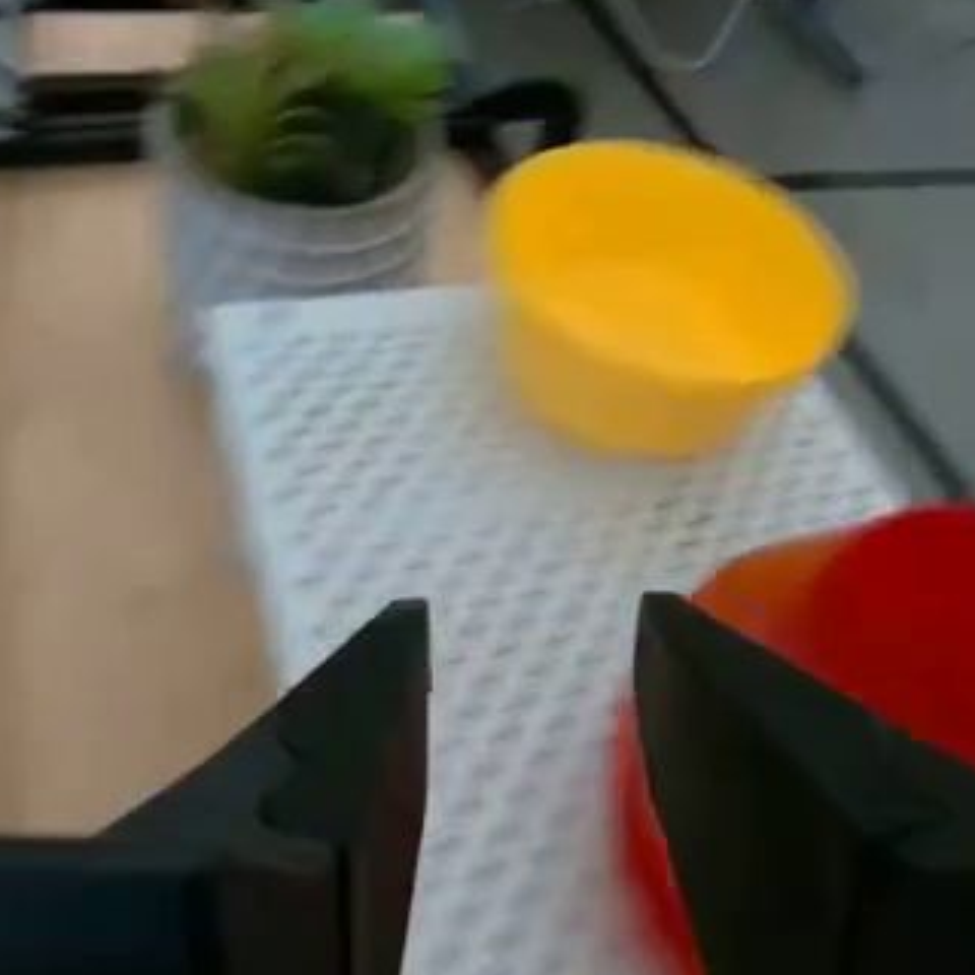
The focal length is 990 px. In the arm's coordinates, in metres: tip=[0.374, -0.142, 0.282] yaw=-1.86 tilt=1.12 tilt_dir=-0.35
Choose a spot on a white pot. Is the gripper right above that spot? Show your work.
White pot: at (315, 126)
Going straight down, the gripper lands: below the picture
Offset right in the picture ~ -0.045 m
Offset up in the picture ~ 0.316 m
Picture right, in the arm's axes = (cos(yaw), sin(yaw)) = (cos(-1.86), sin(-1.86)) = (-0.285, -0.958)
Picture up, in the arm's axes = (-sin(yaw), cos(yaw)) = (0.958, -0.285)
Move = offset right * picture right + offset up * picture up = -0.045 * (-0.285, -0.958) + 0.316 * (0.958, -0.285) = (0.316, -0.047) m
Target = tip + move = (0.374, -0.142) + (0.316, -0.047) = (0.690, -0.189) m
Distance to move = sqrt(0.316**2 + (-0.047)**2) = 0.319 m
Lined up (within 0.02 m)? 0.319 >= 0.02, so no
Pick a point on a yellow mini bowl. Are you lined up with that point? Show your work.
Yellow mini bowl: at (659, 294)
Going straight down, the gripper lands: below the picture
Offset right in the picture ~ 0.090 m
Offset up in the picture ~ 0.238 m
Picture right, in the arm's axes = (cos(yaw), sin(yaw)) = (cos(-1.86), sin(-1.86)) = (-0.285, -0.958)
Picture up, in the arm's axes = (-sin(yaw), cos(yaw)) = (0.958, -0.285)
Move = offset right * picture right + offset up * picture up = 0.090 * (-0.285, -0.958) + 0.238 * (0.958, -0.285) = (0.202, -0.154) m
Target = tip + move = (0.374, -0.142) + (0.202, -0.154) = (0.576, -0.296) m
Distance to move = sqrt(0.202**2 + (-0.154)**2) = 0.254 m
Lined up (within 0.02 m)? 0.254 >= 0.02, so no
